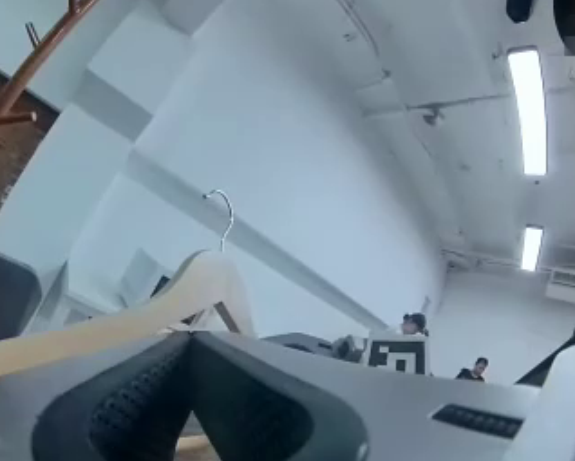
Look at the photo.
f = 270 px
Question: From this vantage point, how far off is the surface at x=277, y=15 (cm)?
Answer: 175.2 cm

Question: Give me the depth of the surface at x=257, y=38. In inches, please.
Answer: 64.7 in

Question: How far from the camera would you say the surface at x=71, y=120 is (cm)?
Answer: 95.0 cm

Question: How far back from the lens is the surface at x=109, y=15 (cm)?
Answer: 100.4 cm

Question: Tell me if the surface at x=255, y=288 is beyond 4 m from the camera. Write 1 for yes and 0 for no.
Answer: 0

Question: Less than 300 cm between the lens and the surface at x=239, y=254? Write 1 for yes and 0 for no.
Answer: 1

